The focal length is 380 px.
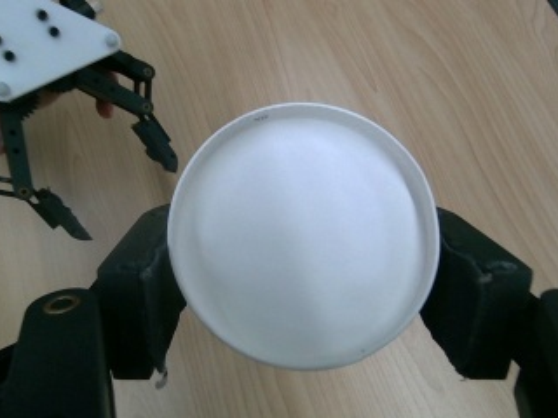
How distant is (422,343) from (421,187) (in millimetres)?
253

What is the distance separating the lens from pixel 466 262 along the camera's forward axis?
2.95 inches

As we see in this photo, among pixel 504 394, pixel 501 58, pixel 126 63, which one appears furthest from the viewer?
pixel 501 58

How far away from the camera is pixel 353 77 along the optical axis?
0.36 metres

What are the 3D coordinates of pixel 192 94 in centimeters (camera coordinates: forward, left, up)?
(35.7, 8.2, 10.9)

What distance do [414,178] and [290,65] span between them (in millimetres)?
311

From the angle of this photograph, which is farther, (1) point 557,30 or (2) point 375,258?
(1) point 557,30

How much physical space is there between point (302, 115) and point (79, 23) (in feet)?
0.55

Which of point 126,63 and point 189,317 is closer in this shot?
point 126,63

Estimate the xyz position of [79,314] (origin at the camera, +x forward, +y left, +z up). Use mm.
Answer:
(63, 34, -18)

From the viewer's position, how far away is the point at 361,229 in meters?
0.08

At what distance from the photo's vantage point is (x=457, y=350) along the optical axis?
0.08 m

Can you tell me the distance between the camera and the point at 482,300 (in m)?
0.07

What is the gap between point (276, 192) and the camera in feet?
0.27

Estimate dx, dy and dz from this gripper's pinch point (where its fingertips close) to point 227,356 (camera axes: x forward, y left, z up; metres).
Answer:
(0.184, 0.045, -0.109)

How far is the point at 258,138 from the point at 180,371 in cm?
26.6

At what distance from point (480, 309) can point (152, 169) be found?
12.28 inches

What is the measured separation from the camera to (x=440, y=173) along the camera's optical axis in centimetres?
33.0

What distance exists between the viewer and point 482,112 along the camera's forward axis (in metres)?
0.34

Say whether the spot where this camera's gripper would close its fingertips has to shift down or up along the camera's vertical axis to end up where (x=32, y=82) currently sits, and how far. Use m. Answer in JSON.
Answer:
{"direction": "up", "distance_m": 0.070}

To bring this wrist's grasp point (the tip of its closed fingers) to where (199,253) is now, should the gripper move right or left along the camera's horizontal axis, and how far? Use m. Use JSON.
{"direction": "left", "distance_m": 0.021}

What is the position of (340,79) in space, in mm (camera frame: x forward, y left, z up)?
(357, -58, 122)

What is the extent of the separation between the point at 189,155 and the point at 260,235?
278mm

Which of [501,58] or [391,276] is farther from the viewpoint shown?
[501,58]

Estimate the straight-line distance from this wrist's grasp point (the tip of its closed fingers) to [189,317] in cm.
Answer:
22.3

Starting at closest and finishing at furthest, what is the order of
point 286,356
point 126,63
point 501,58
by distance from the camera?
point 286,356 → point 126,63 → point 501,58

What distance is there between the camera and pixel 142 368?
2.83 inches
